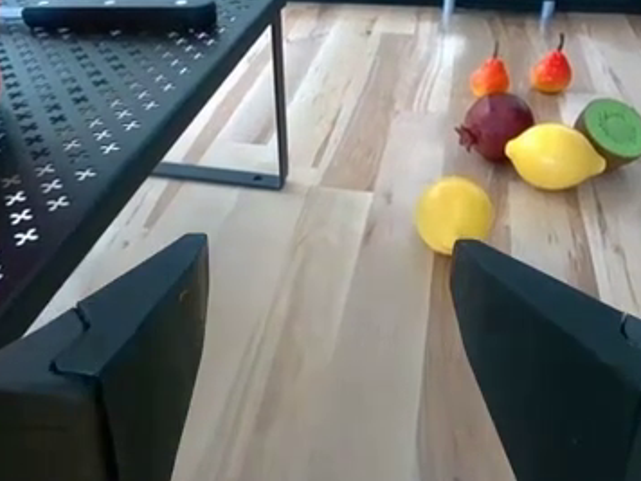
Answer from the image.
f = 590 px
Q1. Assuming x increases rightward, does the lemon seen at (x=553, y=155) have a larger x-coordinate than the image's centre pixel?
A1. yes

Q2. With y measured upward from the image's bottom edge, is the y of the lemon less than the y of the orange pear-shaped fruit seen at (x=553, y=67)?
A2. yes

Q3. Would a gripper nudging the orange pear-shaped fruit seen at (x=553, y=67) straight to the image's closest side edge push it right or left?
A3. right

